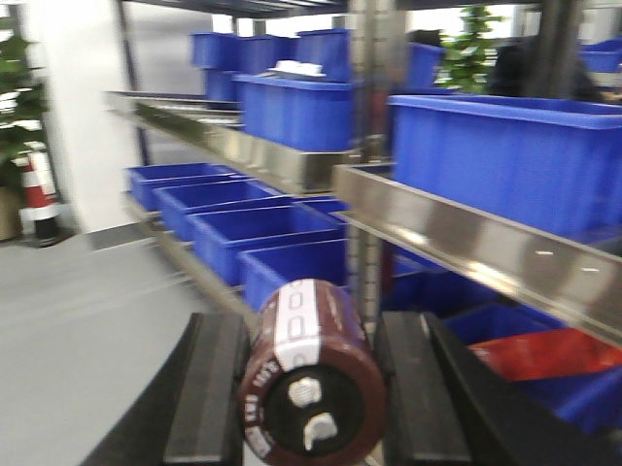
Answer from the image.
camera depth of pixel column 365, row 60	39.3 inches.
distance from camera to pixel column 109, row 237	108.7 inches.
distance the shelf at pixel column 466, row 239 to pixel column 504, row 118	7.3 inches.
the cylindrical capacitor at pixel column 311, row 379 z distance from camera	4.0 inches.
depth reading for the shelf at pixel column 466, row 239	29.3 inches.
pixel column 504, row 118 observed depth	27.0 inches.
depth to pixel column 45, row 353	72.9 inches.
